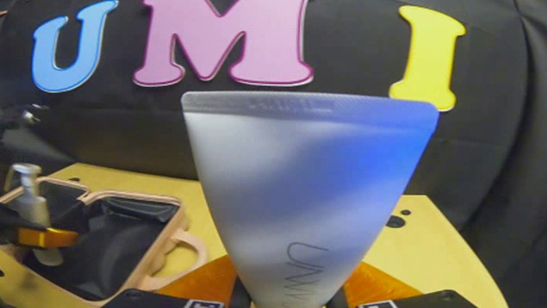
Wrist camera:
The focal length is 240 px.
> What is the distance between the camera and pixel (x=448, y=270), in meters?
Maybe 0.271 m.
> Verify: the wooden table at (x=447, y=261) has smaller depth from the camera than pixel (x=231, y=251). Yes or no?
no
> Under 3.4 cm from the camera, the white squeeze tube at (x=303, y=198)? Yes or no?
no
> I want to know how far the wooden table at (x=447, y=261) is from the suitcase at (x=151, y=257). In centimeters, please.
I'd say 50.2 cm.
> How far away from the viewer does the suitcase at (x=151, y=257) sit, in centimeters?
26.3 cm or so.
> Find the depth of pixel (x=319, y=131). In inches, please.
About 1.8 in from the camera.
